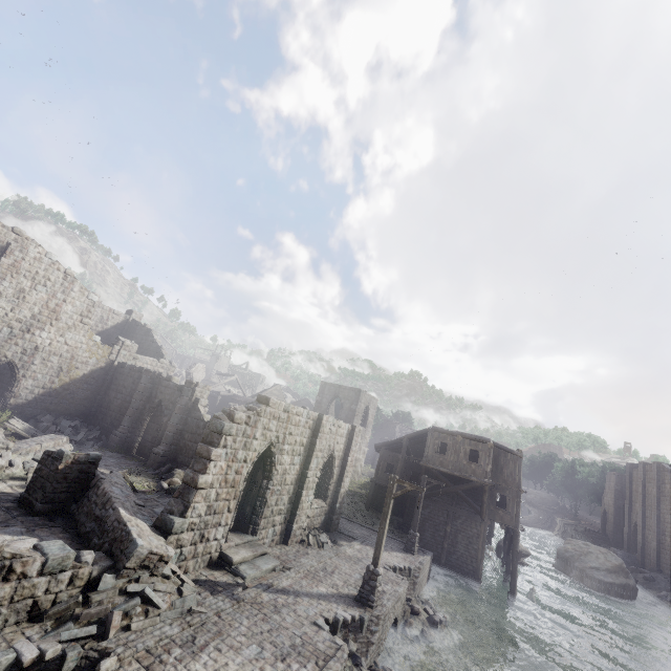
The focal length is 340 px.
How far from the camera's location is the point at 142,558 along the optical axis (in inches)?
373

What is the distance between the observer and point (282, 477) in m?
16.2

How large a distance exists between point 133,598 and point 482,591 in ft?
79.9

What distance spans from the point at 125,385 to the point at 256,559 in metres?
19.2

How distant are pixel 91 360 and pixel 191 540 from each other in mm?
21257

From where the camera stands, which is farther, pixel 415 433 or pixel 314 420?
pixel 415 433

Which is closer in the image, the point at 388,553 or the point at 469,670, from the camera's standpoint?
the point at 469,670

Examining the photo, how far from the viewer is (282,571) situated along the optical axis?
46.0 ft

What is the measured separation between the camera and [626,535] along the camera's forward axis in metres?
47.4

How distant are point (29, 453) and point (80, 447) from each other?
636 centimetres

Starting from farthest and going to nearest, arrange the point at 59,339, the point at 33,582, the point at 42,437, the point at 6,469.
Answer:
1. the point at 59,339
2. the point at 42,437
3. the point at 6,469
4. the point at 33,582

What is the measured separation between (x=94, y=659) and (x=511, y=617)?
78.5 ft

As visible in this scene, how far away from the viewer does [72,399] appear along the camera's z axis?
84.3 feet

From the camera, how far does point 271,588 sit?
40.1 ft

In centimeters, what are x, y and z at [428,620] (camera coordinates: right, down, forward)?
(446, 1369, 1614)

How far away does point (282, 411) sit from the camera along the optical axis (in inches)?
615

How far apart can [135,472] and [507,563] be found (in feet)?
96.6

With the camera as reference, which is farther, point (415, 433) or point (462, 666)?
point (415, 433)

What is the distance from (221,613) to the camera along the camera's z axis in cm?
998

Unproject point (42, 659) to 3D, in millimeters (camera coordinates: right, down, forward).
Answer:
(-6036, 6683, 6910)

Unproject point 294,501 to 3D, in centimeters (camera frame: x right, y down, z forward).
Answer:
(-215, 863, 1742)

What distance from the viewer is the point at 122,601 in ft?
28.5

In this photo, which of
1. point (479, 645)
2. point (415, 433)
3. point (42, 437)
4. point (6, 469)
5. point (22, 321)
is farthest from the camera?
point (415, 433)
